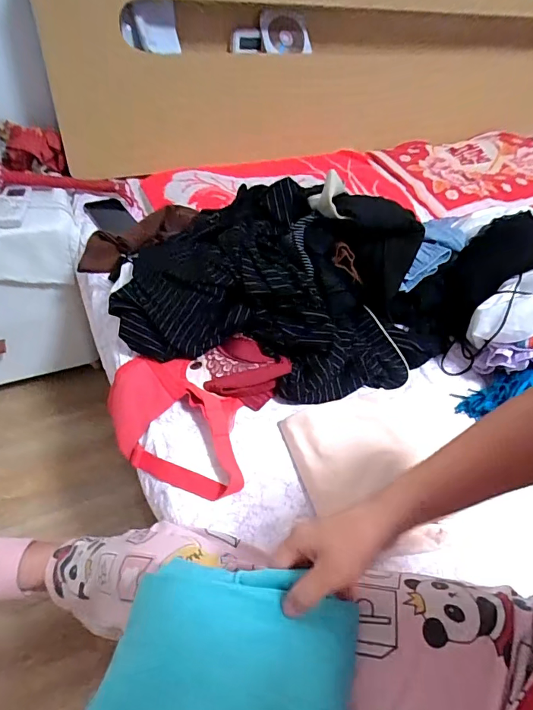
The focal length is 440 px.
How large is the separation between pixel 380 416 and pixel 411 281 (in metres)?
0.27

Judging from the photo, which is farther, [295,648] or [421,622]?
[421,622]

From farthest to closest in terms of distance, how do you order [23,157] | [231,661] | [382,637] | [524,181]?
[524,181] → [23,157] → [382,637] → [231,661]

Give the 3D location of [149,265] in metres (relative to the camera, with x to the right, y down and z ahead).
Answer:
(-0.186, -0.142, 0.693)

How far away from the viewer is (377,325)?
0.72 metres

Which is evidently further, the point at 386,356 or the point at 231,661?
the point at 386,356

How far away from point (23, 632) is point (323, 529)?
718mm

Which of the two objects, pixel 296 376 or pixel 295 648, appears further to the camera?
pixel 296 376

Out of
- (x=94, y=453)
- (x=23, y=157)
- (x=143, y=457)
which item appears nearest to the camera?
(x=143, y=457)

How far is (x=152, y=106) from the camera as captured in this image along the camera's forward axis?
1.11m

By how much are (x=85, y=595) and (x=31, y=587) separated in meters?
0.17

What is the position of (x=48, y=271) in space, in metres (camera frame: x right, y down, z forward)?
(-0.445, -0.170, 0.893)

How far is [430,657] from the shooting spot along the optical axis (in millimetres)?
348

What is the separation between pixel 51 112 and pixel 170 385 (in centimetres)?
82.5

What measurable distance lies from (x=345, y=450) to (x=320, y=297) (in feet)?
0.77

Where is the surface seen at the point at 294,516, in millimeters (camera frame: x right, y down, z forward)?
(36, 202, 548)

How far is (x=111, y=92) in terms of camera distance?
1116 millimetres

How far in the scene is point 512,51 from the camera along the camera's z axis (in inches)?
54.54

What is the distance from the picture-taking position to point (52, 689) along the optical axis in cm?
72.3

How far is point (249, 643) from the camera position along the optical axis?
334 millimetres

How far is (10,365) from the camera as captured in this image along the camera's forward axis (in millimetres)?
1042

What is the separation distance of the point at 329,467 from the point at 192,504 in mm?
180

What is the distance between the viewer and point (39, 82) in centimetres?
96.3
